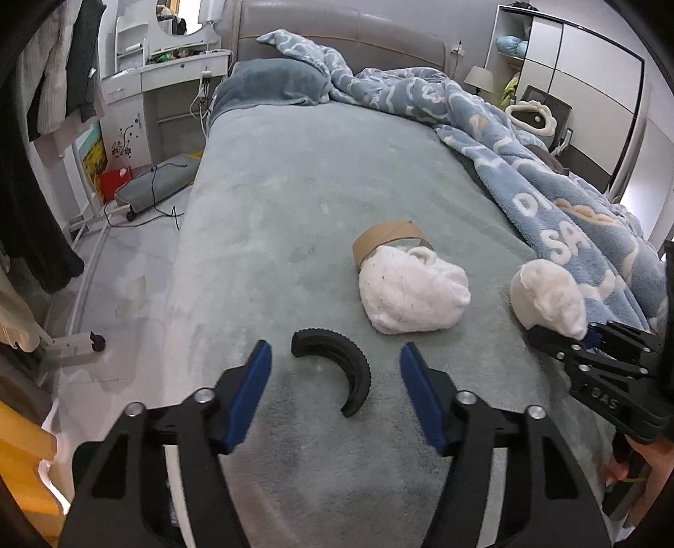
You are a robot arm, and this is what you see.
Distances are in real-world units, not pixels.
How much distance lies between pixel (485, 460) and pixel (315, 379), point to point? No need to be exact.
10cm
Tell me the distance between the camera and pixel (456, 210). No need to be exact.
29cm
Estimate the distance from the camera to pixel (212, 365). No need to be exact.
14cm
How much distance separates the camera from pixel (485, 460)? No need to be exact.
4cm
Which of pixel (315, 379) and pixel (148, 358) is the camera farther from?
pixel (148, 358)
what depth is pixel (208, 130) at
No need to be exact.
67cm
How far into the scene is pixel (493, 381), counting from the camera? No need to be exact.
14cm
